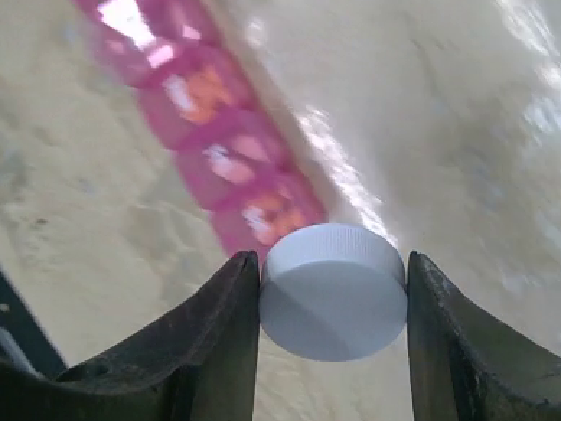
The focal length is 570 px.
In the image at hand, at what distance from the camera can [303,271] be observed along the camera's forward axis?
13.4 cm

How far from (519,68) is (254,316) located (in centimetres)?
14.0

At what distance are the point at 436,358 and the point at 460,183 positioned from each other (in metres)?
0.134

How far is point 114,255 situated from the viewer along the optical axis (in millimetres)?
279

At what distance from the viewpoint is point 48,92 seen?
27.1cm

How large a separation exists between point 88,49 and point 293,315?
174mm

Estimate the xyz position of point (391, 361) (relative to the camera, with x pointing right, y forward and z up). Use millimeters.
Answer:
(48, 243, -65)

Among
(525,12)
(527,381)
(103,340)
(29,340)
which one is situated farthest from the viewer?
(29,340)

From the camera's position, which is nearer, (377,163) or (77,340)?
(377,163)

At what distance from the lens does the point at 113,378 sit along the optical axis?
7.2cm

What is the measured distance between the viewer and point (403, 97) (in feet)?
0.708

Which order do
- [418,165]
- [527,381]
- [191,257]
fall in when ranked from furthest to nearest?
[191,257] > [418,165] > [527,381]

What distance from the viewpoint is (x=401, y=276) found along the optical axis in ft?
0.452

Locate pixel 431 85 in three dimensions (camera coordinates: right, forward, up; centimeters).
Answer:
(5.8, 21.1, 4.8)

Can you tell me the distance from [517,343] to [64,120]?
23.9cm

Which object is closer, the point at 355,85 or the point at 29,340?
the point at 355,85

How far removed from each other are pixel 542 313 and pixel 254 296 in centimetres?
14.3

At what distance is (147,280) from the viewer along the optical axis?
0.276 meters

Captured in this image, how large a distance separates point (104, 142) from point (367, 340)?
0.556ft

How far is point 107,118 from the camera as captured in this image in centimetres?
26.3

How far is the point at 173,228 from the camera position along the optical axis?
26.4cm

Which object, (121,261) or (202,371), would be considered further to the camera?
(121,261)

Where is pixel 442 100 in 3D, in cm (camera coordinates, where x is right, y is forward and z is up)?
(6.2, 21.1, 4.2)
